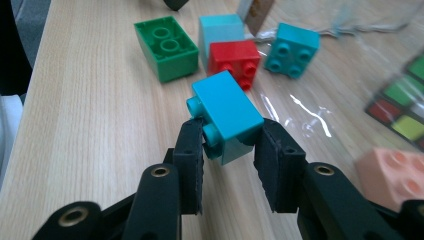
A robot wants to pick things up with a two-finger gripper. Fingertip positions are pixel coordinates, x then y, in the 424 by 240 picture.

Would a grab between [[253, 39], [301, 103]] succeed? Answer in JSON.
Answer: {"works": false, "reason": "blocked"}

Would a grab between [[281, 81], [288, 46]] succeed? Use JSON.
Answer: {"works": true}

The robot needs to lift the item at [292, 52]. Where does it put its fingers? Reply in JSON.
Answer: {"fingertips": [[264, 34], [314, 94]]}

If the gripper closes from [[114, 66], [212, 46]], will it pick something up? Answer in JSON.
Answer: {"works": false, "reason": "blocked"}

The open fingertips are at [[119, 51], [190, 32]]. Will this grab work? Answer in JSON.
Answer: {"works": true}

